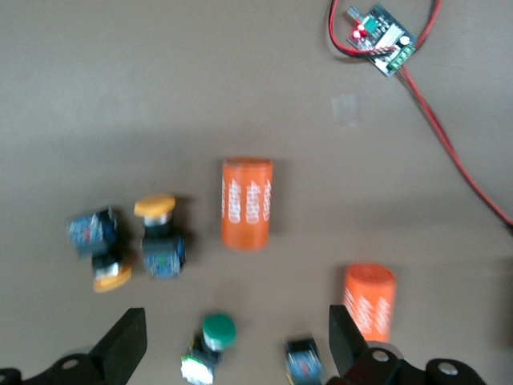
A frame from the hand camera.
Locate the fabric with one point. Not found.
